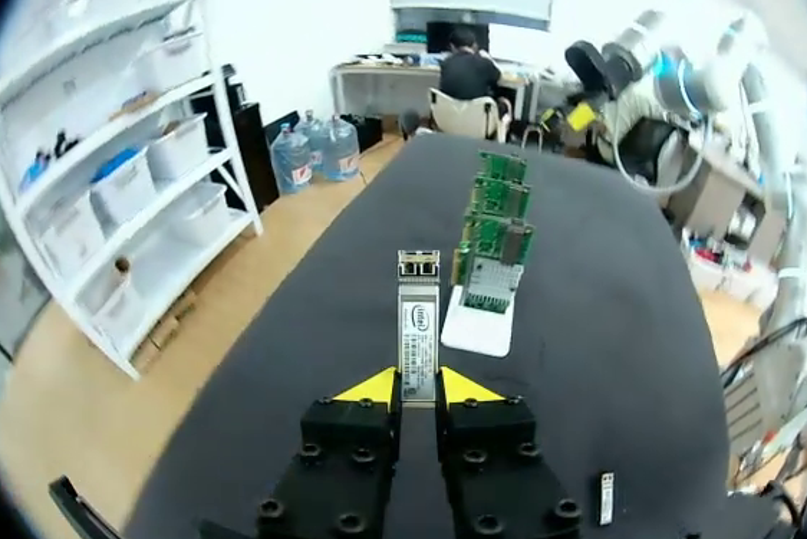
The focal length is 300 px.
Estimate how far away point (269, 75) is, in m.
1.793
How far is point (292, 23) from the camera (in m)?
1.731
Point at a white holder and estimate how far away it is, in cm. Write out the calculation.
Location: (476, 329)
Edge pixels: (446, 314), (511, 331)
Apparent size = sqrt((511 - 446)^2 + (331 - 314)^2) = 67 px
Real size: about 8.2 cm
Distance from the camera = focal length * real size / apparent size = 300 * 8.2 / 67 = 36.7 cm
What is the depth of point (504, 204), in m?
0.323
